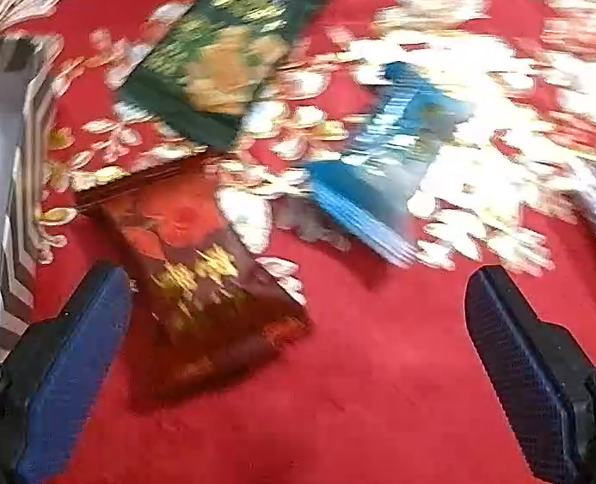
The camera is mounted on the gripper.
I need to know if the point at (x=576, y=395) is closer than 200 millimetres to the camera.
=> yep
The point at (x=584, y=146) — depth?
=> approx. 23.4 centimetres
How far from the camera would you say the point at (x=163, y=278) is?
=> approx. 15.4 centimetres
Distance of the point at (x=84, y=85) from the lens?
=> approx. 19.6 centimetres
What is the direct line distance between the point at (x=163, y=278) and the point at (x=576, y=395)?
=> approx. 11.6 centimetres
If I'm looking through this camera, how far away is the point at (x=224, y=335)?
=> approx. 15.7 centimetres
